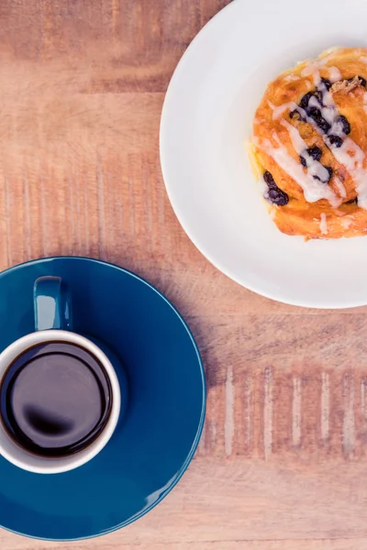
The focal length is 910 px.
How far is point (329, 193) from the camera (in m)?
0.483
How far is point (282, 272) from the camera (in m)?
0.508
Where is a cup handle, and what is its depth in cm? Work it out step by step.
Pixel: (51, 304)
Edges: (47, 277), (55, 327)
Apparent size = sqrt((55 - 47)^2 + (327 - 277)^2) = 51 px
Real size: about 2.6 cm
Depth = focal length * real size / apparent size = 910 * 2.6 / 51 = 46.4 cm
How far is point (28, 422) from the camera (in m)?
0.492
